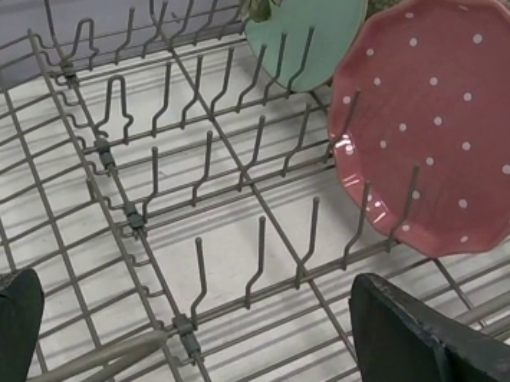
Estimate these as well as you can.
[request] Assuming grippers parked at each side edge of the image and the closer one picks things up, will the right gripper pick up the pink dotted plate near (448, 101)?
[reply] yes
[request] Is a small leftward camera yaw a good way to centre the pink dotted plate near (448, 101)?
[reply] no
